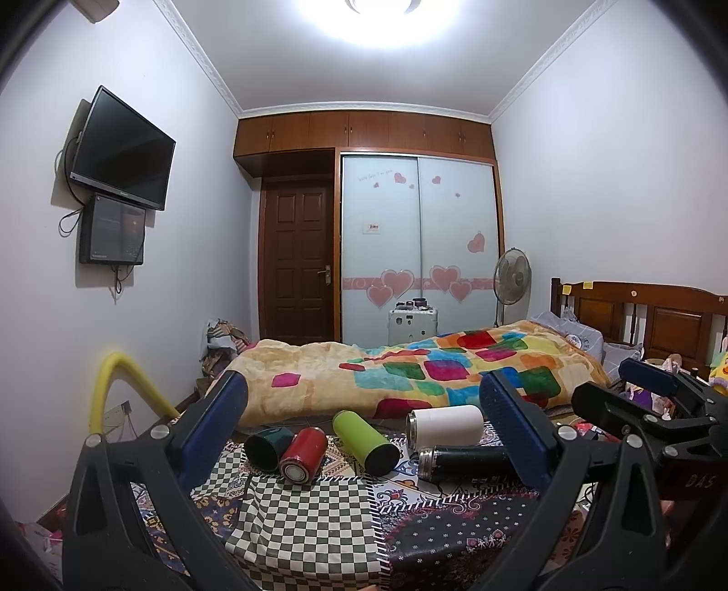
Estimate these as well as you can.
Q: Is the colourful blanket at column 410, row 373 further away from the camera than point column 266, row 167?
(A) No
(B) Yes
A: A
Q: What's the camera's distance to point column 554, row 292?
(A) 276 inches
(B) 132 inches
(C) 577 inches
(D) 63 inches
A: D
Q: Is the gap between the camera and point column 523, row 393 smaller than 25 inches?
(A) Yes
(B) No
A: B
Q: Give me the depth of the black flask at column 469, row 462.
(A) 29 inches
(B) 13 inches
(C) 20 inches
(D) 9 inches
A: B
